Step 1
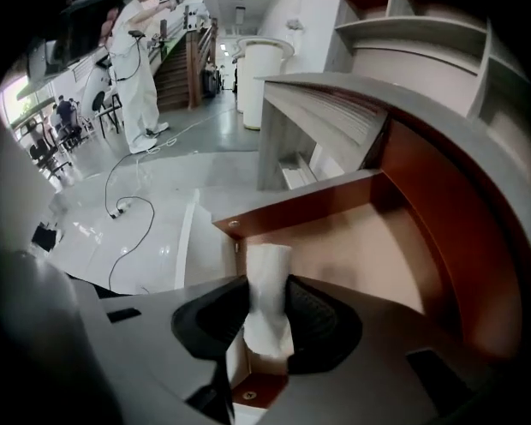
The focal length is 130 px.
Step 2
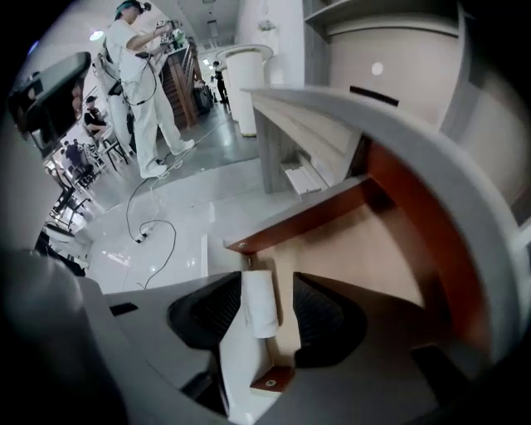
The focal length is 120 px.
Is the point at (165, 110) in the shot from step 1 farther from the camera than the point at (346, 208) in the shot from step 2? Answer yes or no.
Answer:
yes
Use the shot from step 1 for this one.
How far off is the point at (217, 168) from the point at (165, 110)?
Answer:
215 centimetres
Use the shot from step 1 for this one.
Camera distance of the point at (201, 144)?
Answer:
77 centimetres
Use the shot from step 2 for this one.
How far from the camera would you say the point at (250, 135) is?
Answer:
103 centimetres
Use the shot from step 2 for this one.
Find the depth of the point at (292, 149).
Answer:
69 centimetres
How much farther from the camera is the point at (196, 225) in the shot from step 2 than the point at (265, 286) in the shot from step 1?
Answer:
73 centimetres
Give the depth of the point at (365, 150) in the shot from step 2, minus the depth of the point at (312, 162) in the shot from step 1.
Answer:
-65 centimetres
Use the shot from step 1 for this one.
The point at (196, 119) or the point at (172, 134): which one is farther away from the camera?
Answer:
the point at (196, 119)
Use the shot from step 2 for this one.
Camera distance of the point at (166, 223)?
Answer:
85 centimetres
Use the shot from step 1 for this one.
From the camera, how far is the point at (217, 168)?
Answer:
78 centimetres
